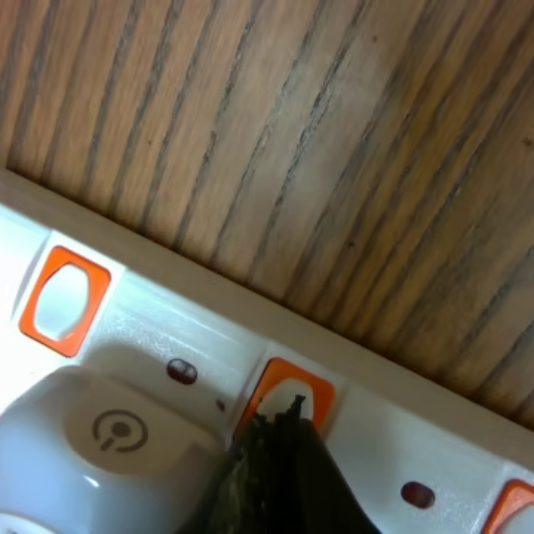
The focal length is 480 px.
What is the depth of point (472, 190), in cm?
10.1
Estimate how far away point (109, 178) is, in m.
0.12
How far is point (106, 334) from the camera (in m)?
0.10
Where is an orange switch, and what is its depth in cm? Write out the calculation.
Pixel: (71, 284)
Edges: (44, 343), (84, 258)
Size in pixels = √((84 − 44)² + (343 − 258)²) = 94 px
True size ≈ 2.2 cm
Depth = focal length × true size / size in pixels = 480 × 2.2 / 94 = 11.2 cm
